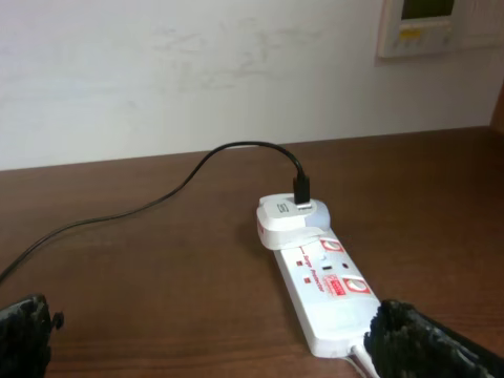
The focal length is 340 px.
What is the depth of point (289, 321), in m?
0.288
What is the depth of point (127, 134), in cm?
59.3
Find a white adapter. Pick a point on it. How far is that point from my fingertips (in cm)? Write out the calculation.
Where the fingertips would meet: at (215, 313), depth ≈ 9.5 cm
White adapter: at (336, 303), depth ≈ 26.8 cm
Forward = object depth - fingertip depth = 26.8 - 9.5 = 17.3 cm
Right of the fingertips ≈ 9.5 cm
Down from the fingertips ≈ 5.7 cm
Distance = √(forward² + right² + down²) = √(17.3² + 9.5² + 5.7²) = 20.5 cm
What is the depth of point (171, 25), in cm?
51.5
